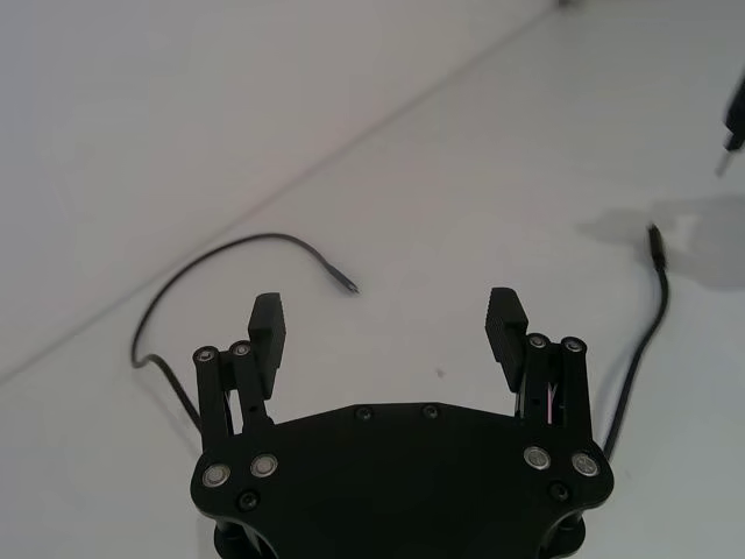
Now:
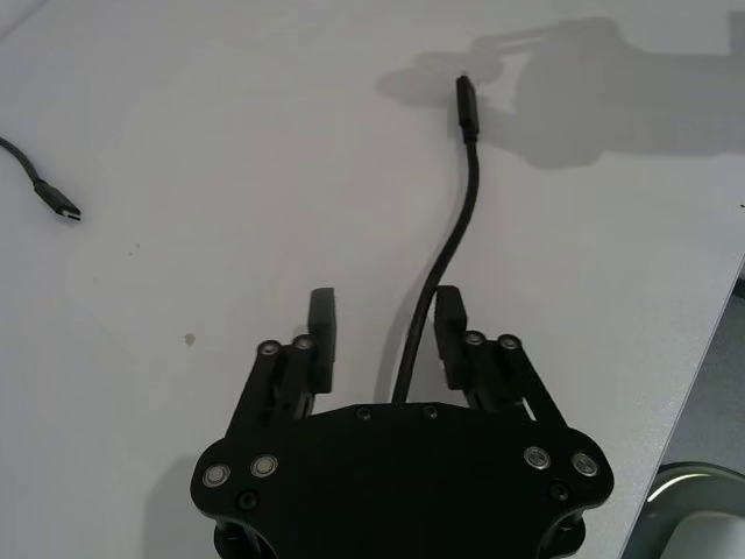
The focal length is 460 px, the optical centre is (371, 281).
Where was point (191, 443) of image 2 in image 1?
hidden
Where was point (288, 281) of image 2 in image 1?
hidden
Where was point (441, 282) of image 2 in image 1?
[639, 363]
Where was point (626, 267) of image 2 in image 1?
out of view
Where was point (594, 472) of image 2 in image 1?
on the gripper
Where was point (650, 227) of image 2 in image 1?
out of view
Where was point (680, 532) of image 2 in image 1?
out of view
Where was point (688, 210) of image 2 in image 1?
out of view
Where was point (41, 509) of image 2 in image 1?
hidden
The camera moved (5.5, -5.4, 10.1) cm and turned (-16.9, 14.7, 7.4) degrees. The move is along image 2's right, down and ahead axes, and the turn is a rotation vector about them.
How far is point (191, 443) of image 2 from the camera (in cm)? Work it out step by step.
Match in image 1: hidden, so can't triangulate
Estimated depth ≈ 18.8 cm
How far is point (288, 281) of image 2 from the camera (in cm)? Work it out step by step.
Match in image 1: hidden, so can't triangulate
Estimated depth ≈ 21.5 cm
